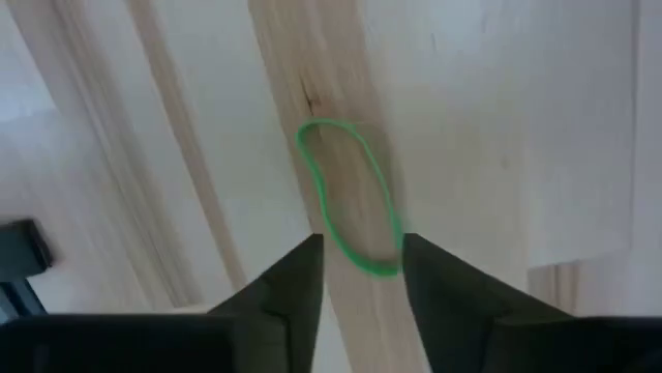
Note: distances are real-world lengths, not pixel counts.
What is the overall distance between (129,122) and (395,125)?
106 mm

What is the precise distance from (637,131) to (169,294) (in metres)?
0.211

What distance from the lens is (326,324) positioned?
16.2cm

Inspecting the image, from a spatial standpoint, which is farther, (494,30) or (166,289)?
(166,289)

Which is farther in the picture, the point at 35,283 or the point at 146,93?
the point at 35,283

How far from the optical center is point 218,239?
150 mm

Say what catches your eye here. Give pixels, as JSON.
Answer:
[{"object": "green band", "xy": [352, 197]}]

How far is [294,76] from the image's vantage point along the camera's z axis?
0.127 meters

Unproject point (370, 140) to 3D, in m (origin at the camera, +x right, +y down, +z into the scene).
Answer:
(0.015, -0.019, 0.134)

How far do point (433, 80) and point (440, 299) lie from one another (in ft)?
0.272

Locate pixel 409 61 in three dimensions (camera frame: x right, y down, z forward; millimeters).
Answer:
(28, -47, 124)

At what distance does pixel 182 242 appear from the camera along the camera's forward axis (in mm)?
151

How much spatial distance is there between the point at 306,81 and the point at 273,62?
0.014m

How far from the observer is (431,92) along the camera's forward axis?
12.8 centimetres

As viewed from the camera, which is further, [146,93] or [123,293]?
[123,293]

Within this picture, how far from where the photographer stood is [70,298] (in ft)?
0.533

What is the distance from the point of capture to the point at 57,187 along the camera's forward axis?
14.5 centimetres

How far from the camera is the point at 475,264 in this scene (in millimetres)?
149
